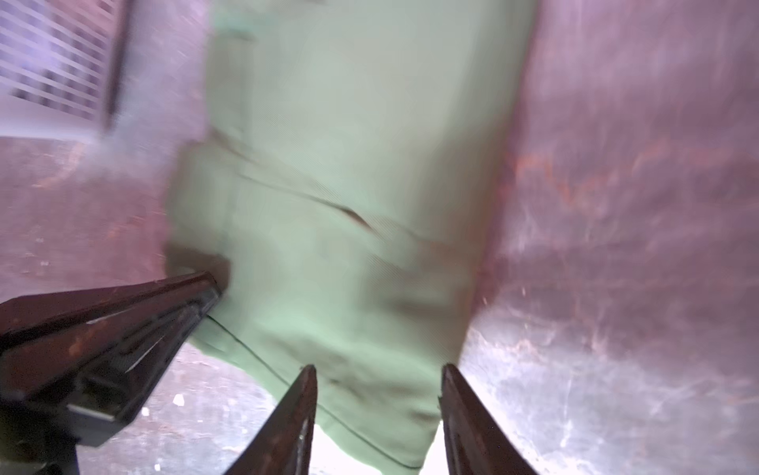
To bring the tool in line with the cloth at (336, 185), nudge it left.
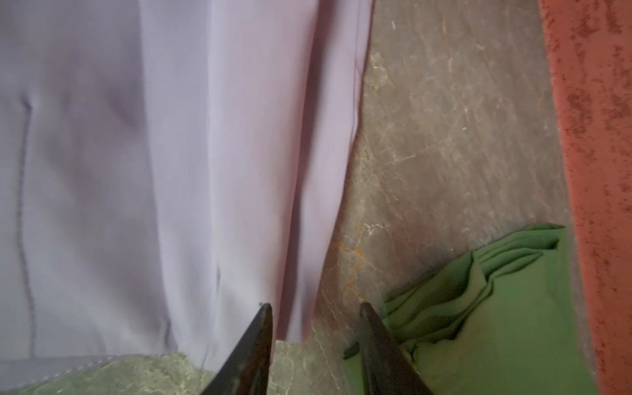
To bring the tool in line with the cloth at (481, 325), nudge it right.
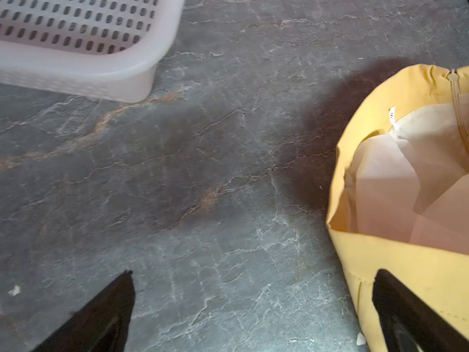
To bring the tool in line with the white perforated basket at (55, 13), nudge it left.
